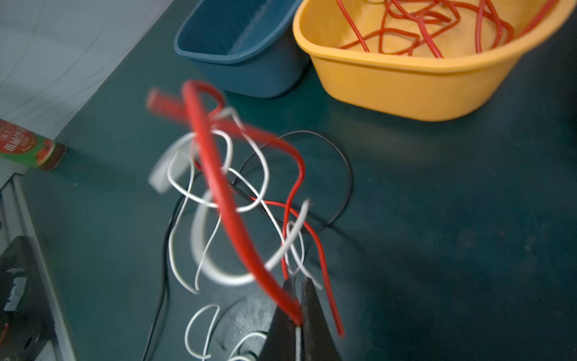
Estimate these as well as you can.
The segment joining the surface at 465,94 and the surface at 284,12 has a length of 28 centimetres.
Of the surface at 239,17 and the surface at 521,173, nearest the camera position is the surface at 521,173.
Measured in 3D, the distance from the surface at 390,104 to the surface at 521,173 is 9 centimetres.
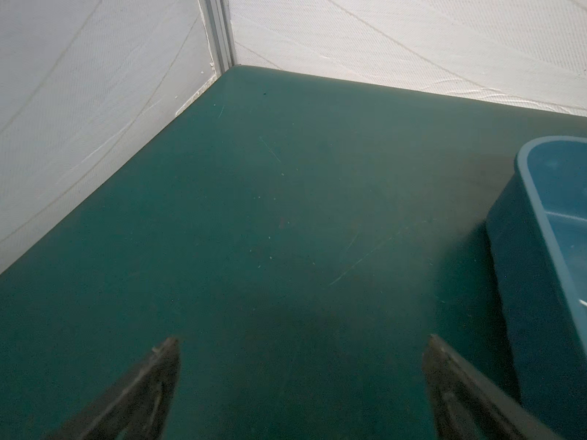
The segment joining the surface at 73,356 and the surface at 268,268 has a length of 13 centimetres.
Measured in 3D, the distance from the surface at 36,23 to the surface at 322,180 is 27 centimetres.
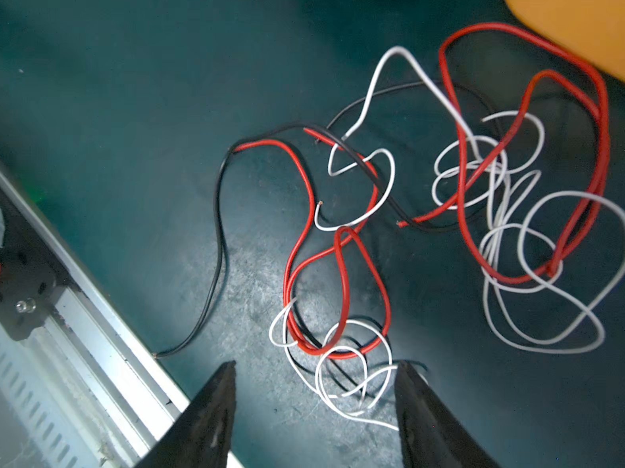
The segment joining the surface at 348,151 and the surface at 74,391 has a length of 28 centimetres.
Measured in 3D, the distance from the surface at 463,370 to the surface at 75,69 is 39 centimetres.
